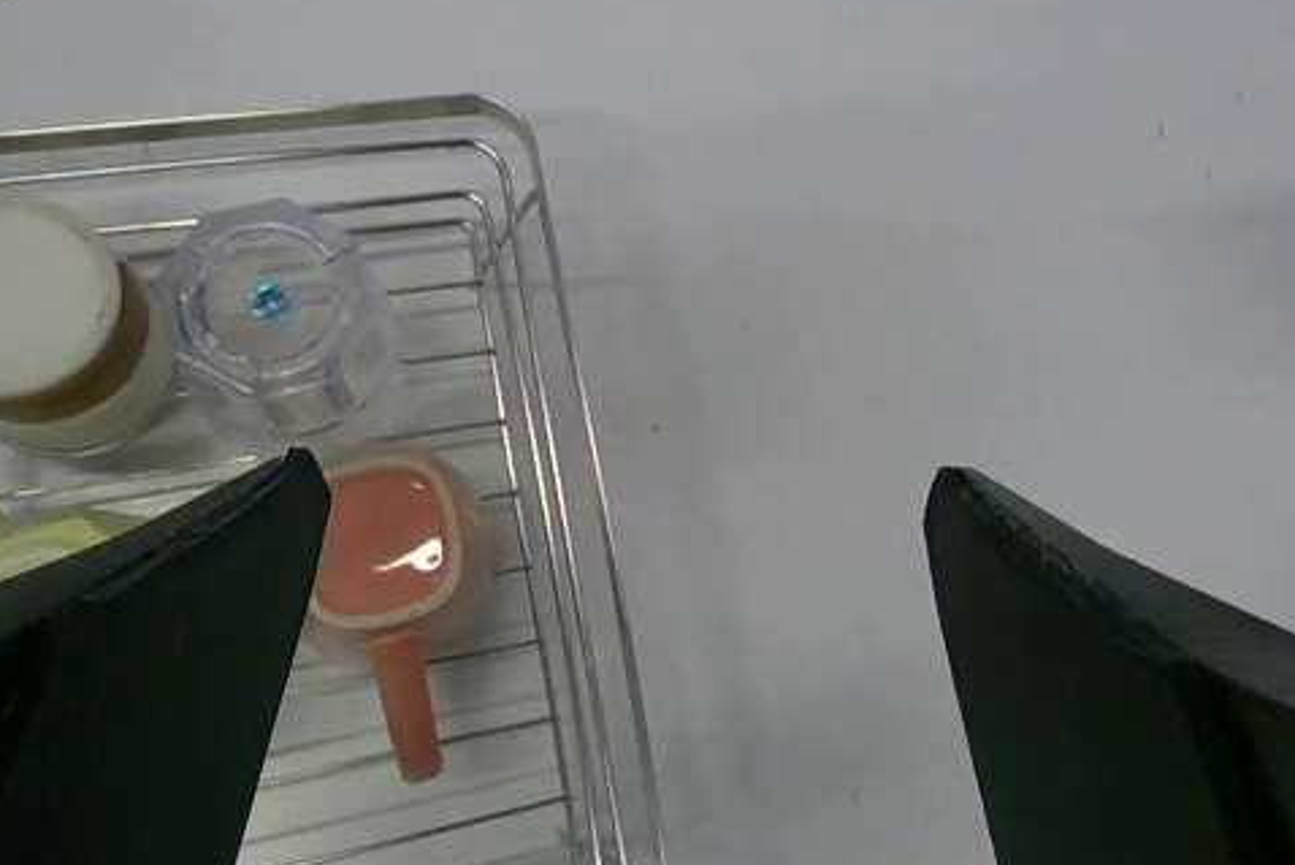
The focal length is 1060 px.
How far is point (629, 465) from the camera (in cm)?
46.8
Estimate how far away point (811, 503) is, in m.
0.48
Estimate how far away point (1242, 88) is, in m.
0.60
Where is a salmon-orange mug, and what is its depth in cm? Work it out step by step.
Location: (407, 554)
Opposite edges: (385, 722), (419, 450)
Size in pixels = √((419 - 385)² + (722 - 450)²) = 274 px
True size ≈ 8.6 cm
Depth = focal length × true size / size in pixels = 1060 × 8.6 / 274 = 33.3 cm
